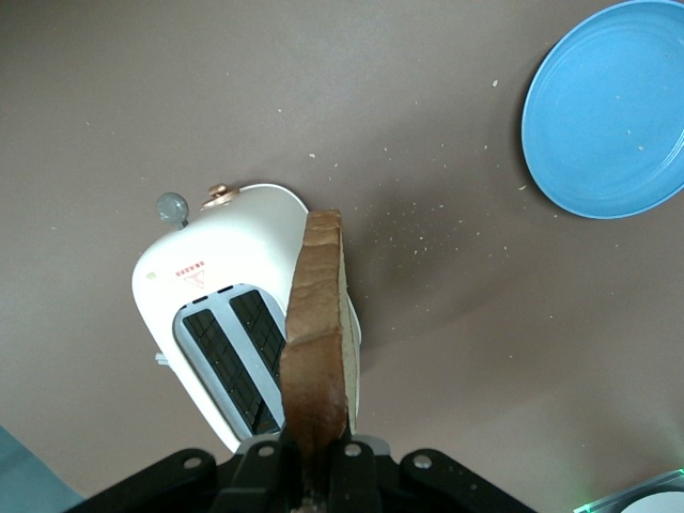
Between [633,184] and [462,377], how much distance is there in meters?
0.291

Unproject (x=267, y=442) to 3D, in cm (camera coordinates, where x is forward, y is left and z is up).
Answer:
(12.0, 2.3, -5.3)

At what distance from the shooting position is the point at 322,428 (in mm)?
123

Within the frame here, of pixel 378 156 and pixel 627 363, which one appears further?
pixel 627 363

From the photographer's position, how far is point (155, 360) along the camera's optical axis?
1.694ft

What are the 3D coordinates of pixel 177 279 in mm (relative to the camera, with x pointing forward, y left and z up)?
(304, 123, -13)

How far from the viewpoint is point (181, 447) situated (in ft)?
1.837

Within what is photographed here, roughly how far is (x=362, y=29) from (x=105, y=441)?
0.604m

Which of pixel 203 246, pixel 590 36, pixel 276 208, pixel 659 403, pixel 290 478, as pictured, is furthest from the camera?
pixel 659 403

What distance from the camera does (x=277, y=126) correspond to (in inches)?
16.80

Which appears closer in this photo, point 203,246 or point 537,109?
point 203,246

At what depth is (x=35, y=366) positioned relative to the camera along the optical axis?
0.522 metres

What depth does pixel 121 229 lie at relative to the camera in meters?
0.463

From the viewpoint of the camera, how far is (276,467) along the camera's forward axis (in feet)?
0.356

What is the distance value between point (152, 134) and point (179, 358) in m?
0.245

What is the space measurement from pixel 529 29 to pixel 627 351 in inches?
15.45

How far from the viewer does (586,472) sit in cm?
57.1

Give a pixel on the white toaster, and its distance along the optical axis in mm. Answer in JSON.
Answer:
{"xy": [198, 283], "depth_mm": 306}
